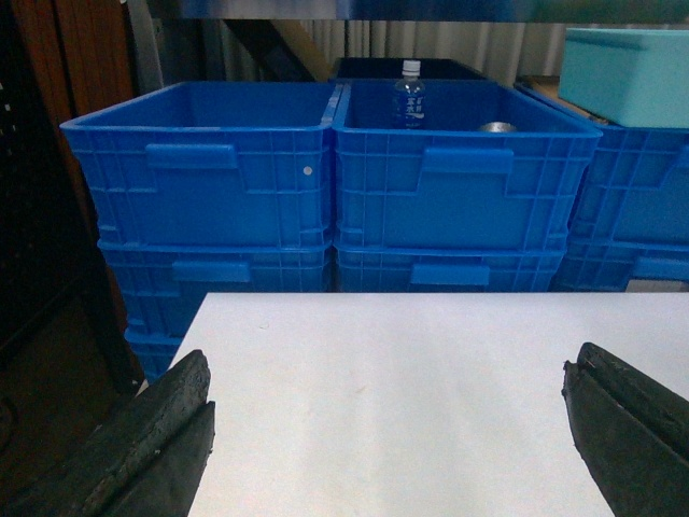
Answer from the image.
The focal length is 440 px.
Query: How far away does the spot at (614, 83) sit from the point where this was shot?
[A] 53.8 centimeters [B] 93.6 centimeters
Result: A
Query: From the camera, how far is the spot at (283, 409)?
[A] 84.7 centimeters [B] 351.4 centimeters [C] 41.6 centimeters [D] 172.5 centimeters
Result: C
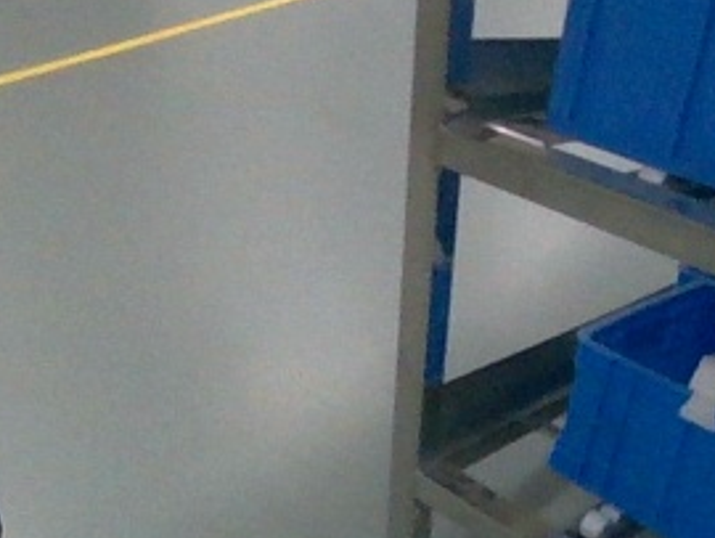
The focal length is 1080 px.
Query: How far away does the spot at (610, 99) sit from the point where this was shot?
[A] 147.9 centimeters [B] 241.0 centimeters [C] 90.8 centimeters
Result: C
Query: From the camera, how far is the spot at (401, 499)?
[A] 85.8 centimeters [B] 122.2 centimeters [C] 174.0 centimeters [D] 247.8 centimeters
Result: B
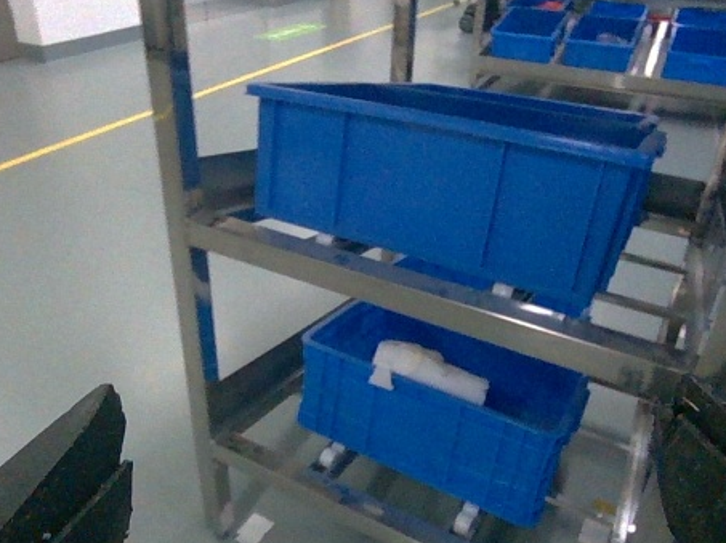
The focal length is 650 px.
Query: How far away does the shelf @ (173, 233) sit from the point where this was shot?
[A] 86.5 centimeters [B] 138.3 centimeters
Result: A
Query: From the camera, how far is the spot at (484, 277)?
[A] 73.7 centimeters [B] 145.4 centimeters
Result: A
